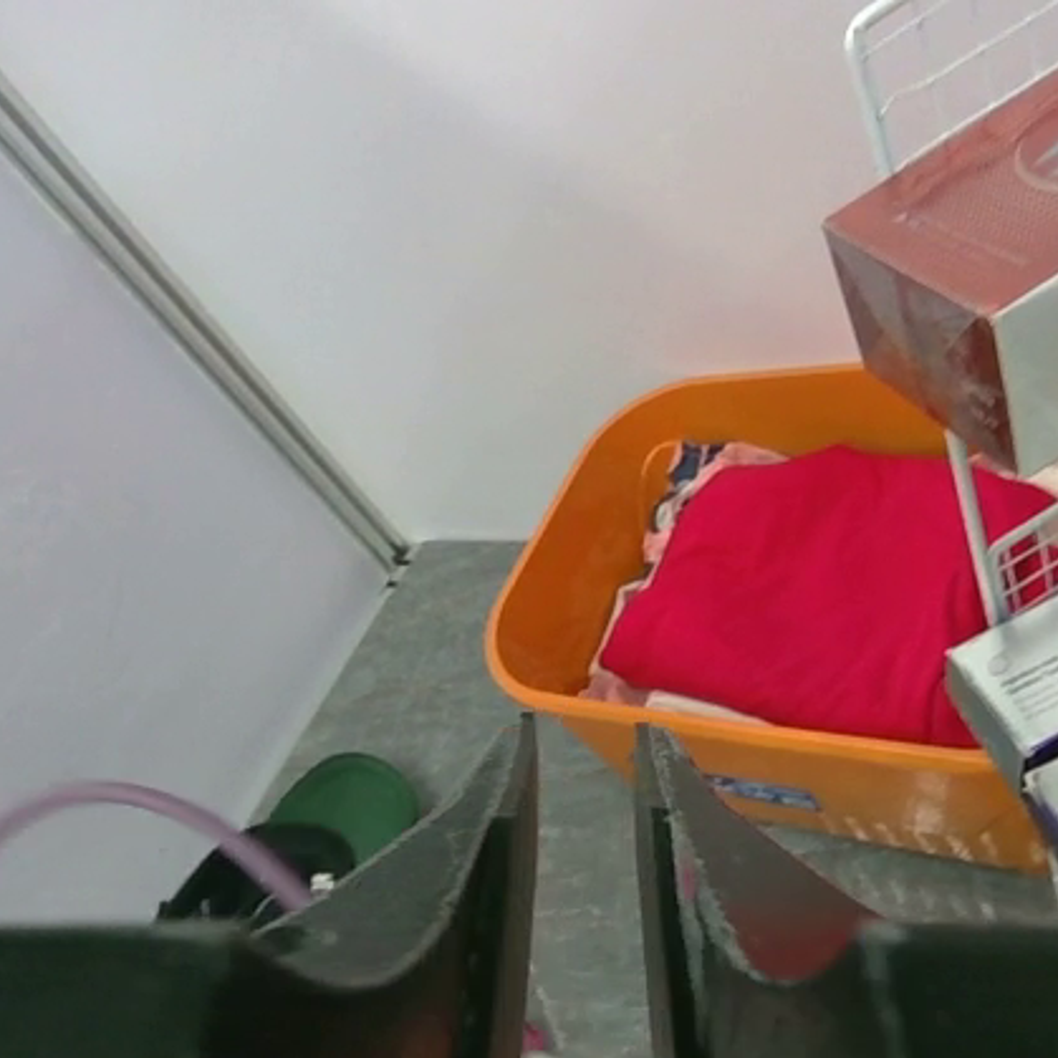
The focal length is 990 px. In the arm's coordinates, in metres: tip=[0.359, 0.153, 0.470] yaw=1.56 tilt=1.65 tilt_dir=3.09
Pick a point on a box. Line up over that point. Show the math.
Box: pixel (998, 266)
Going straight down, the gripper lands at: (586, 745)
Offset right in the picture ~ 0.082 m
Offset up in the picture ~ 0.070 m
Picture right, in the arm's axes = (cos(yaw), sin(yaw)) = (cos(1.56), sin(1.56)) = (0.011, 1.000)
Picture up, in the arm's axes = (-sin(yaw), cos(yaw)) = (-1.000, 0.011)
Move = offset right * picture right + offset up * picture up = 0.082 * (0.011, 1.000) + 0.070 * (-1.000, 0.011) = (-0.069, 0.083) m
Target = tip + move = (0.359, 0.153) + (-0.069, 0.083) = (0.290, 0.236) m
Distance to move = sqrt((-0.069)**2 + 0.083**2) = 0.108 m
Lined up before moving (within 0.02 m)? 0.108 >= 0.02, so no
